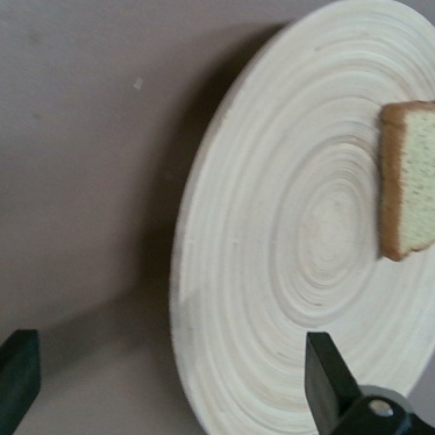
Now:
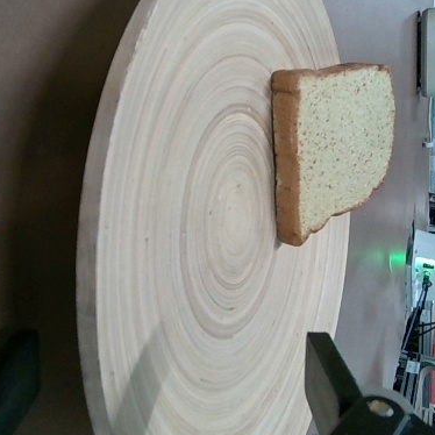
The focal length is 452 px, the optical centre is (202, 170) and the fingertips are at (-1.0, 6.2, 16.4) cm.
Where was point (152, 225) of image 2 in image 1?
[242, 233]
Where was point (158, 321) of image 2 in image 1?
[241, 302]
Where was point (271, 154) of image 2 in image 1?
[378, 176]
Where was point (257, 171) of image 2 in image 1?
[360, 191]
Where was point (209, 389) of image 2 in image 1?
[286, 362]
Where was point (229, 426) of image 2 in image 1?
[301, 395]
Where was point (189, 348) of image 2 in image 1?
[269, 327]
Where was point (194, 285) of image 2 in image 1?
[281, 281]
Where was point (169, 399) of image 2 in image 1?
[244, 360]
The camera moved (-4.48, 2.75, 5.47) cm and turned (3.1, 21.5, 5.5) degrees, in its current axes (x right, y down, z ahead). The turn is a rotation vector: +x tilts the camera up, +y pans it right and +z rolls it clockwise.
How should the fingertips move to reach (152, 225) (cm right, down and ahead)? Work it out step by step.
In image 1: (242, 233)
Lens distortion: small
With the camera's turn undone = (242, 233) rotated by (-3.1, -21.5, -5.5) degrees = (76, 265)
Shift in x = 76 - 152 = -76 px
Pixels from centre = 76 - 202 = -126 px
Depth = (focal length · move right - pixels from centre · move ahead) / shift = (452 · (-4.48) - (-126) · 5.47) / (-76) = (-2024.96 - (-689.22)) / (-76) = -1335.74 / (-76) = 17.6 cm
Right of the camera = (x - centre x) · depth / focal length = (152 - 202) · 17.6 / 452 = -1.9 cm
Down from the camera = (y - centre y) · depth / focal length = (225 - 170) · 17.6 / 452 = 2.1 cm
From the fingertips = (right, down, depth) - fingertips = (-1.9, 2.1, 17.6) - (-1.0, 6.2, 16.4) = (-0.9, -4.1, 1.2) cm
If I closed now, would that point be between the fingertips? no
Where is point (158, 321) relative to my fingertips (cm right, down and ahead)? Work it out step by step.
In image 1: (241, 302)
Lens distortion: small
With the camera's turn undone = (241, 302) rotated by (-3.1, -21.5, -5.5) degrees = (82, 338)
Shift in x = 82 - 158 = -76 px
Pixels from centre = 82 - 202 = -120 px
Depth = (focal length · move right - pixels from centre · move ahead) / shift = (452 · (-4.48) - (-120) · 5.47) / (-76) = (-2024.96 - (-656.4)) / (-76) = -1368.56 / (-76) = 18.0 cm
Right of the camera = (x - centre x) · depth / focal length = (158 - 202) · 18.0 / 452 = -1.8 cm
Down from the camera = (y - centre y) · depth / focal length = (321 - 170) · 18.0 / 452 = 6.0 cm
From the fingertips = (right, down, depth) - fingertips = (-1.8, 6.0, 18.0) - (-1.0, 6.2, 16.4) = (-0.8, -0.2, 1.6) cm
If I closed now, would that point be between the fingertips? maybe
